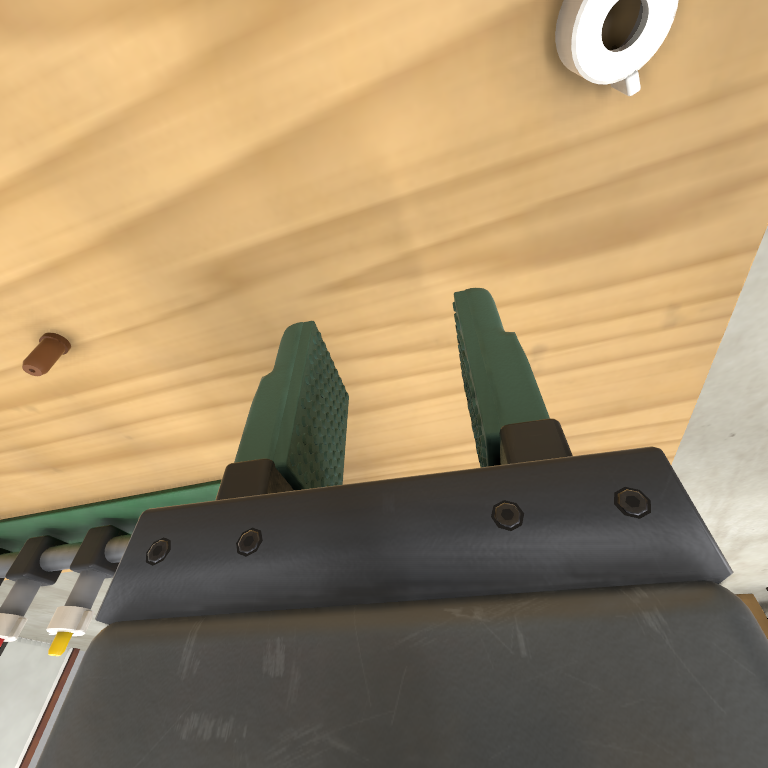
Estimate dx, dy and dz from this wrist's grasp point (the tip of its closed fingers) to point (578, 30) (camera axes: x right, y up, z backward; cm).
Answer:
(5.6, 9.7, 1.1)

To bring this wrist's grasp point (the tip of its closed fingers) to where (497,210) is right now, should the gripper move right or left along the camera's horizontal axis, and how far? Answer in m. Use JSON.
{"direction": "right", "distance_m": 0.048}

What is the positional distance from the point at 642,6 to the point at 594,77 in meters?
0.027

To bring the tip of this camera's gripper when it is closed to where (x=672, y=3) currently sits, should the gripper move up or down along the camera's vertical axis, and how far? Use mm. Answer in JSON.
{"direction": "up", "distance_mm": 102}

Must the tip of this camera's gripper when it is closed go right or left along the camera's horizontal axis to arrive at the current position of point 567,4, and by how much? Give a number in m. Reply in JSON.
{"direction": "right", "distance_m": 0.055}

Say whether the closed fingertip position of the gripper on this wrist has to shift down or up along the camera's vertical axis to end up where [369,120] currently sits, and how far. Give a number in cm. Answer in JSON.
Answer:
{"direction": "up", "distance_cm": 9.2}

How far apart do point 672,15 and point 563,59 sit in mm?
30

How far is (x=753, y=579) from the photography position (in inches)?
129.31

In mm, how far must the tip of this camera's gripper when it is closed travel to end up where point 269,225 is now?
100

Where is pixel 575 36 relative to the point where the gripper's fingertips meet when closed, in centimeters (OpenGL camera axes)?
(5.6, 9.7, 1.0)

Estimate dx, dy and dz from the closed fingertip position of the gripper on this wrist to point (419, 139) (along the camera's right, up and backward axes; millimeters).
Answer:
(11, 87, -26)

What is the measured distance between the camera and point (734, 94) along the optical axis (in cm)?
14.6

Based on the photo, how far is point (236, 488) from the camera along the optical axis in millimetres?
82

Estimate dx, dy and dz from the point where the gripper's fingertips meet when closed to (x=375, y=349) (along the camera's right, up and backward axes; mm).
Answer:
(-9, 10, -109)

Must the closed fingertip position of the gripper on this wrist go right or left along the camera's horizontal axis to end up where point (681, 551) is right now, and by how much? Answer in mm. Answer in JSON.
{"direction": "right", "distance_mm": 36}

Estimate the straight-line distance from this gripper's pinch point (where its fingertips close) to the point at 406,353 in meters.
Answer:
0.113

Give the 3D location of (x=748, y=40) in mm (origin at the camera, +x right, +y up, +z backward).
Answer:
(126, 119, -135)

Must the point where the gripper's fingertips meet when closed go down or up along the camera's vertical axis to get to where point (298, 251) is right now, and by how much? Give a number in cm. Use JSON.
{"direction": "up", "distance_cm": 5.4}

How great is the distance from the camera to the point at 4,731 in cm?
471.0

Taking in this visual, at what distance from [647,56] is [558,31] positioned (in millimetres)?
30
